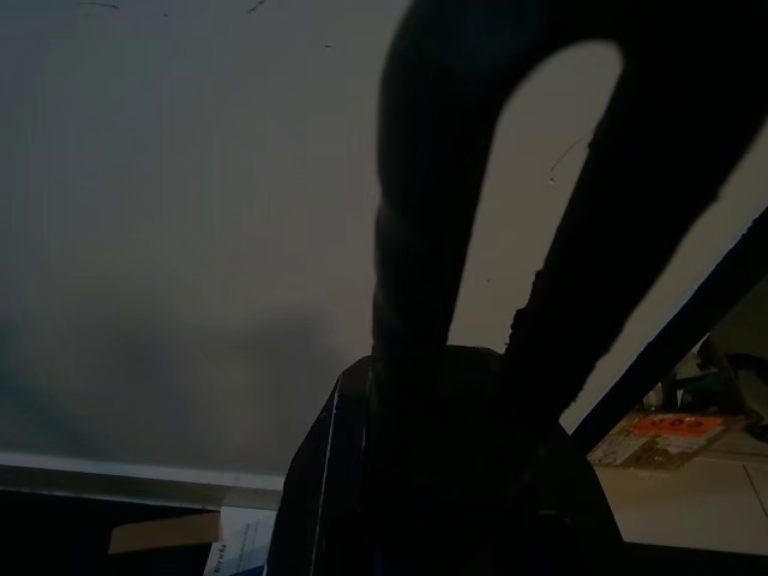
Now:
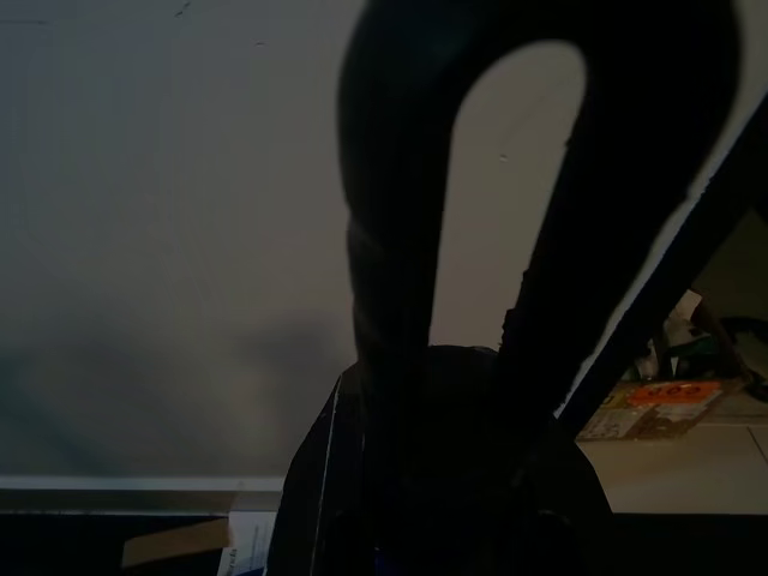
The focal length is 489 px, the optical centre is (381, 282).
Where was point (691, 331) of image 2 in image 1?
[699, 365]
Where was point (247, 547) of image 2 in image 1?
[237, 544]
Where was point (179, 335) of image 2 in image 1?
[197, 325]
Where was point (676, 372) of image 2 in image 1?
[680, 404]
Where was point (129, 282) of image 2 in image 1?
[155, 267]
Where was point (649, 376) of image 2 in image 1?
[653, 406]
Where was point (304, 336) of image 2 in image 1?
[323, 337]
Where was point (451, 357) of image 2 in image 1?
on the gripper
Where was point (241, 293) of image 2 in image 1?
[267, 288]
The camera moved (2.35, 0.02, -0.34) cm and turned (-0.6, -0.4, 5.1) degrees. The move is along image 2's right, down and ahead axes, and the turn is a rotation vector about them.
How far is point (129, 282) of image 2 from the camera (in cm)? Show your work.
Same point in image 1: (155, 267)
Lens distortion: small
With the camera's turn undone = (155, 267) rotated by (0.6, 0.4, -5.1) degrees = (158, 282)
Disparity in x = 158 - 129 = 29 px
Pixels from centre = 158 - 381 = -223 px
Depth = (focal length · move right - pixels from centre · move ahead) / disparity = (489 · 2.35 - (-223) · (-0.34)) / 29 = (1149.15 - 75.82) / 29 = 1073.33 / 29 = 37.0 cm
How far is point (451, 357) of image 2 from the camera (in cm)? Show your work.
Same point in image 1: it moves with the camera, so can't triangulate
Depth ≈ 7.4 cm
